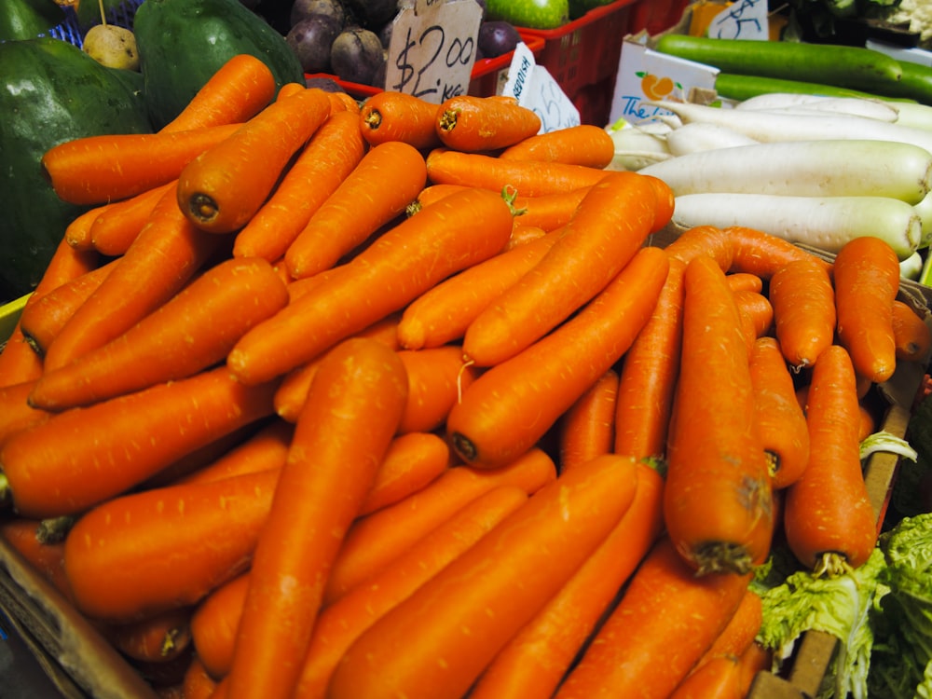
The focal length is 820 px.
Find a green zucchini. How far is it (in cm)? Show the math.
Pixel: (789, 60)
Edge pixels: (655, 47), (901, 73)
Size in pixels = √((901 - 655)² + (73 - 47)²) = 247 px
True size ≈ 34.5 cm
Distance = focal length · true size / size in pixels = 820 · 34.5 / 247 = 114.5 cm
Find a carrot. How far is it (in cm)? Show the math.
Pixel: (714, 437)
Edge pixels: (703, 255), (722, 568)
Size in pixels = √((722 - 703)² + (568 - 255)²) = 314 px
True size ≈ 17.9 cm
Distance = focal length · true size / size in pixels = 820 · 17.9 / 314 = 46.7 cm
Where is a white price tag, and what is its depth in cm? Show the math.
Pixel: (539, 91)
Edge pixels: (512, 58), (568, 126)
Size in pixels = √((568 - 512)² + (126 - 58)²) = 88 px
True size ≈ 9.6 cm
Distance = focal length · true size / size in pixels = 820 · 9.6 / 88 = 89.5 cm
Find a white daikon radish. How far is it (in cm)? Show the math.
Pixel: (807, 218)
Edge pixels: (675, 207), (921, 227)
Size in pixels = √((921 - 675)² + (227 - 207)²) = 247 px
True size ≈ 22.9 cm
Distance = focal length · true size / size in pixels = 820 · 22.9 / 247 = 76.0 cm
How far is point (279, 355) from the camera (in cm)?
47.5
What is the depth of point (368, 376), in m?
0.453
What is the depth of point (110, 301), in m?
0.512
